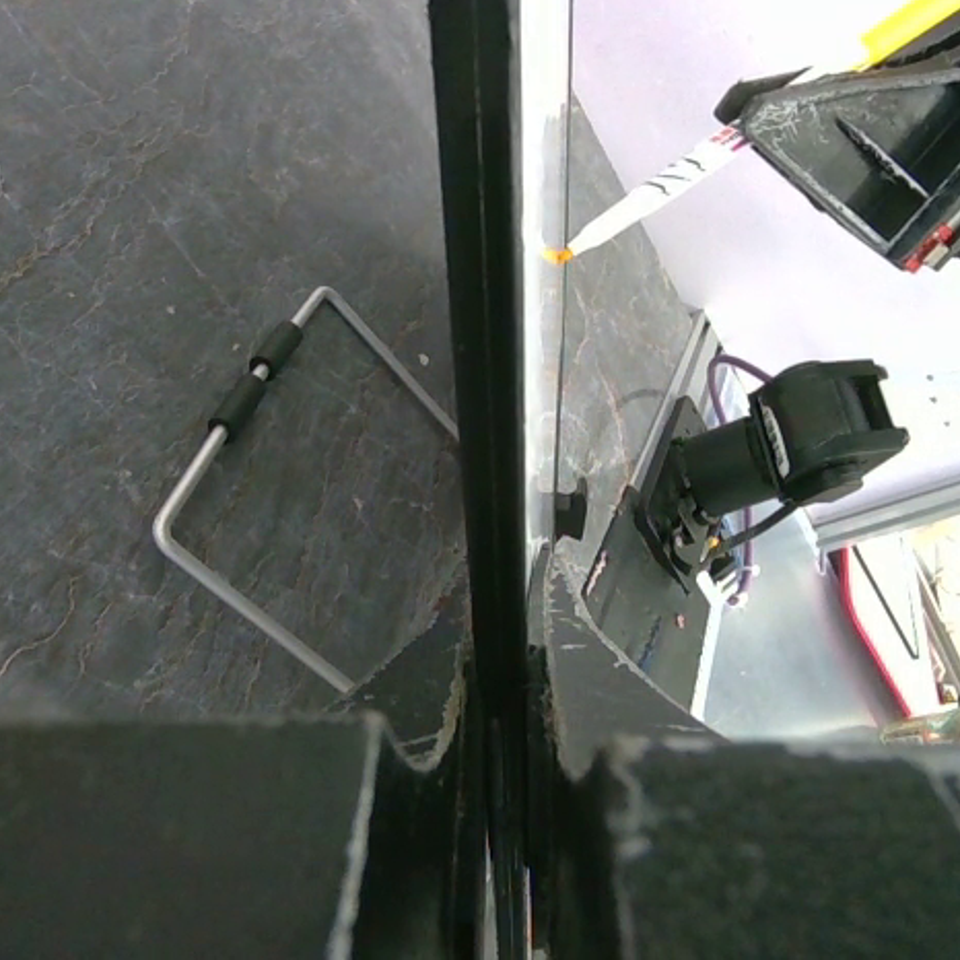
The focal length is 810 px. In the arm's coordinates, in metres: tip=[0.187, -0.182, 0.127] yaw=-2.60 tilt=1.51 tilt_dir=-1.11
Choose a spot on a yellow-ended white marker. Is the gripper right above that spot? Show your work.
Yellow-ended white marker: pixel (915, 23)
Going straight down, the gripper lands at: (144, 711)
Error right in the image ~ 0.092 m
Error up in the image ~ 0.212 m
Image right, in the arm's axes = (cos(yaw), sin(yaw)) = (cos(-2.60), sin(-2.60)) = (-0.857, -0.516)
Image up, in the arm's axes = (-sin(yaw), cos(yaw)) = (0.516, -0.857)
Move = error right * image right + error up * image up = 0.092 * (-0.857, -0.516) + 0.212 * (0.516, -0.857) = (0.031, -0.229) m
Goal = tip + move = (0.187, -0.182) + (0.031, -0.229) = (0.218, -0.411) m
Distance to move = sqrt(0.031**2 + (-0.229)**2) = 0.231 m
Lined up (within 0.02 m)? 0.231 >= 0.02, so no
